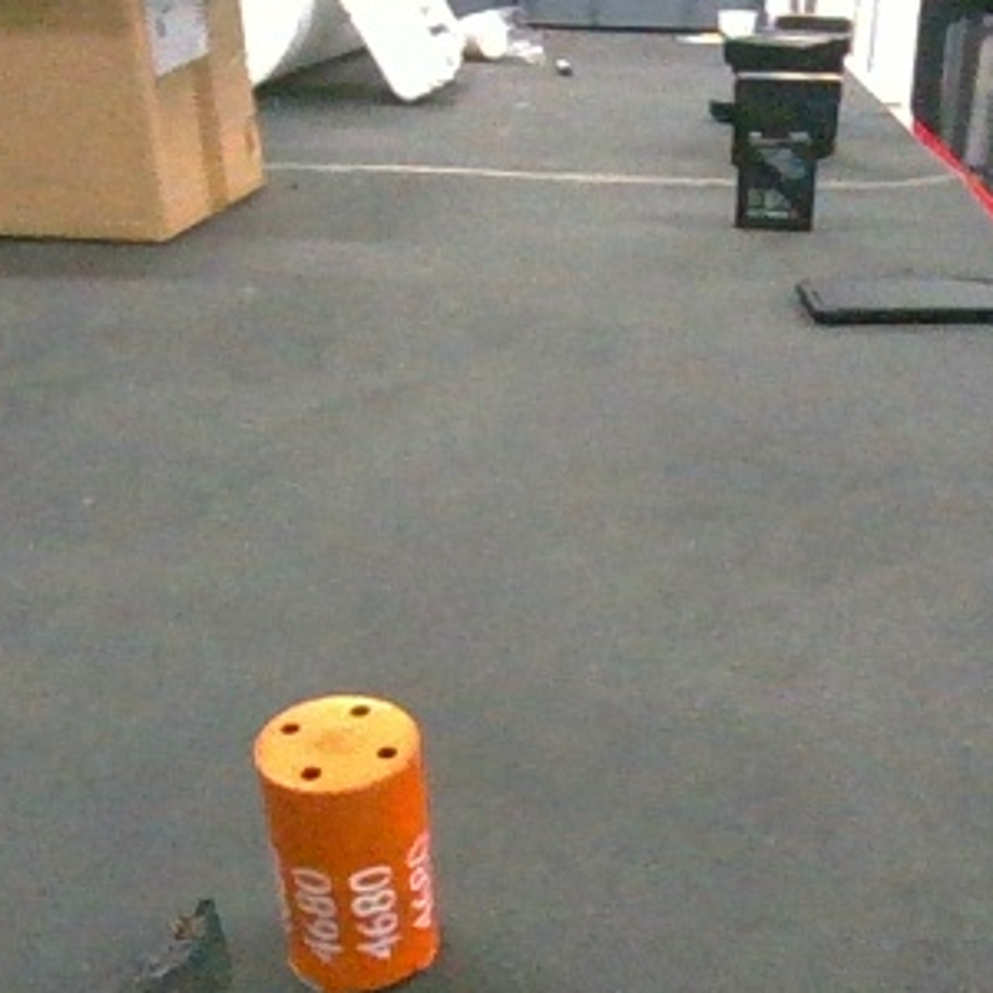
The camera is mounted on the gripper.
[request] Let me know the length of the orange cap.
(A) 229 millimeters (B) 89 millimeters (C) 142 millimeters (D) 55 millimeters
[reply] (B)
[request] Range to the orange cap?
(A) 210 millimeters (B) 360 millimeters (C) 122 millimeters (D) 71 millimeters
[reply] (B)
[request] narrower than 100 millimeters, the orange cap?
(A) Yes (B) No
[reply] (A)
